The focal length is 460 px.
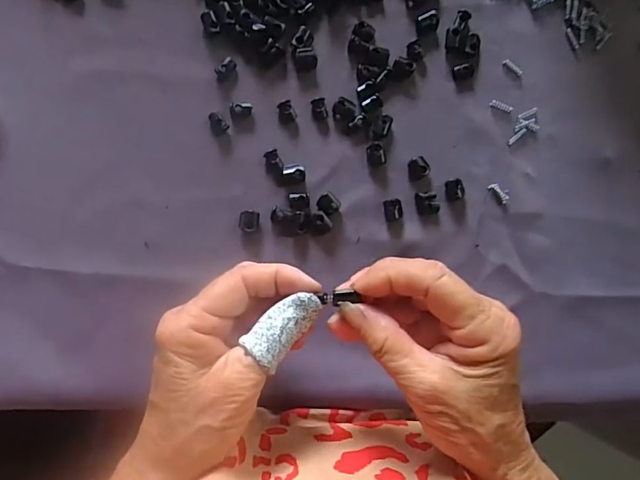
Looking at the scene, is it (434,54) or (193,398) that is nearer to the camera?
(193,398)

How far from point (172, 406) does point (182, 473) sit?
0.03 m

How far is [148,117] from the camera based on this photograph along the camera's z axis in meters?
0.30

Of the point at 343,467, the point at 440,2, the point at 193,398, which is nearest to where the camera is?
the point at 193,398

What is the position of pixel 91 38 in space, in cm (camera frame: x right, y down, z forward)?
(-14.6, -12.9, 29.5)

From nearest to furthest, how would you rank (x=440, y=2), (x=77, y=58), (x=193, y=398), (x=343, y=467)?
(x=193, y=398)
(x=343, y=467)
(x=77, y=58)
(x=440, y=2)

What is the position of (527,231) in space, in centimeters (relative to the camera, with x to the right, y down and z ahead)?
(15.0, -0.6, 33.6)

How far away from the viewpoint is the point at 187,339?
22.2cm

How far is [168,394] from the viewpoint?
218 mm

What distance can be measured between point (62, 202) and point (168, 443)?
0.545 feet

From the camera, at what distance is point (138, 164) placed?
300 mm

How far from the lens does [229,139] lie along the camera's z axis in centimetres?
30.7

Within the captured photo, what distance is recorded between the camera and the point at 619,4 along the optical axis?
339 millimetres

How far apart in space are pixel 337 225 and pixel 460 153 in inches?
4.03

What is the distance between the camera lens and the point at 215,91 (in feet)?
1.00

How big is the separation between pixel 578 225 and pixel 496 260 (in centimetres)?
6.7

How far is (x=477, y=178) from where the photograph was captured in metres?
0.33

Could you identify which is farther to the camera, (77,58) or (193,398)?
(77,58)

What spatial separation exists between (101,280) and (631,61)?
0.41 metres

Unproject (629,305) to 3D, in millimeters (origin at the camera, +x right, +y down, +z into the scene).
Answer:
(232, 49, 348)

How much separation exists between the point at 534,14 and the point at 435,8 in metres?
0.08

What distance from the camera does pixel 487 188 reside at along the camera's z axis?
0.33 meters

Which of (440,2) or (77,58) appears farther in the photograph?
(440,2)
